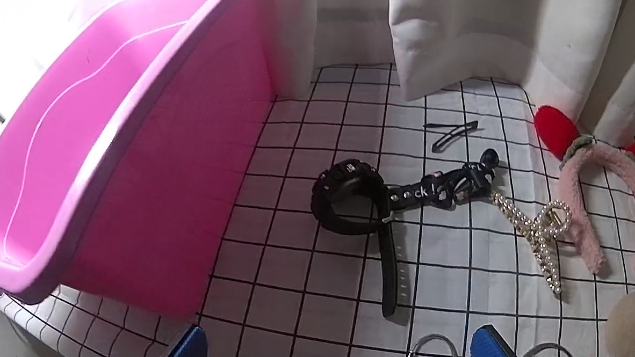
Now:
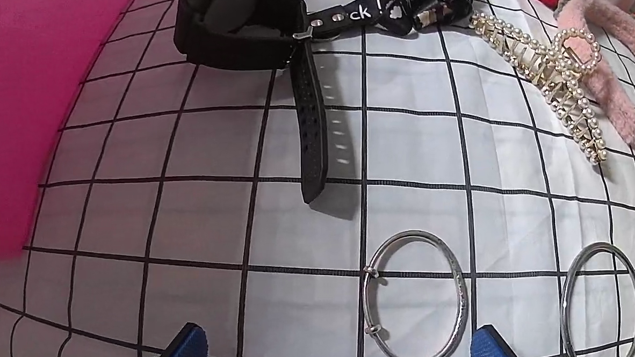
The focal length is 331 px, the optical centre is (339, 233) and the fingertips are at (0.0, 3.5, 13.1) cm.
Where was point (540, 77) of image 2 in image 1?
[529, 234]
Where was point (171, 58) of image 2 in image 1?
[300, 207]
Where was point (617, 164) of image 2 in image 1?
[577, 289]
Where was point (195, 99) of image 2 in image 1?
[321, 244]
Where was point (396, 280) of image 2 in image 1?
out of view
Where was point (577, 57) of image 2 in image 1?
[556, 220]
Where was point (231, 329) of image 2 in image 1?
out of view
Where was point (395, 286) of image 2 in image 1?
out of view
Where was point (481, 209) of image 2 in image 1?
[473, 323]
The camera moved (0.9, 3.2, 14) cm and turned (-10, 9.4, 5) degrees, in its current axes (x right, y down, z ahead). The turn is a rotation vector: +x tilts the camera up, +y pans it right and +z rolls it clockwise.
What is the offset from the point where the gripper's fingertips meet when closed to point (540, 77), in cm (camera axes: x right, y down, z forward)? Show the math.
Match in image 1: (529, 234)
Lens distortion: too large to triangulate
Depth ≈ 15.3 cm
Right of the camera ≈ 11.8 cm
Down from the camera ≈ -9.2 cm
Offset = (right, down, depth) - fingertips = (11.8, -9.2, 15.3) - (0.0, 3.5, 13.1) = (11.8, -12.7, 2.2) cm
Between the fingers? no
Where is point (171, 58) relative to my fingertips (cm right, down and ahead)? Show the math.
Match in image 1: (300, 207)
Lens distortion: too large to triangulate
Depth ≈ 16.2 cm
Right of the camera ≈ -10.3 cm
Down from the camera ≈ -10.7 cm
Offset = (right, down, depth) - fingertips = (-10.3, -10.7, 16.2) - (0.0, 3.5, 13.1) = (-10.3, -14.2, 3.1) cm
Between the fingers? no
